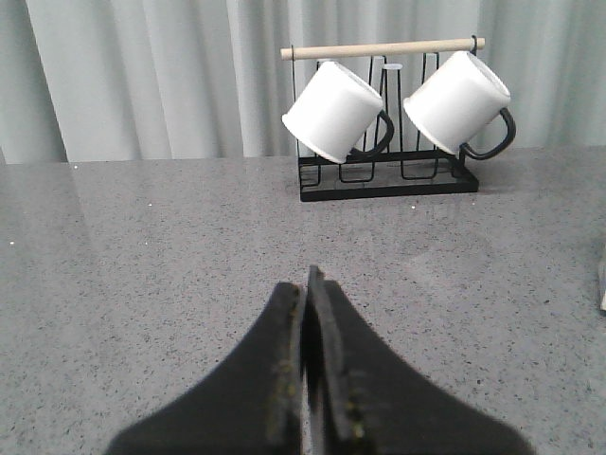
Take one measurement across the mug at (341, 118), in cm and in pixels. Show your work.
Actual span ≈ 12.3 cm
Edges: (304, 90), (383, 149)
Apparent span = √((383 − 304)² + (149 − 90)²) = 99 px
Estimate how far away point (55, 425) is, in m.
0.304
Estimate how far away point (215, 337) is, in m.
0.372
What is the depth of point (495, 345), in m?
0.348
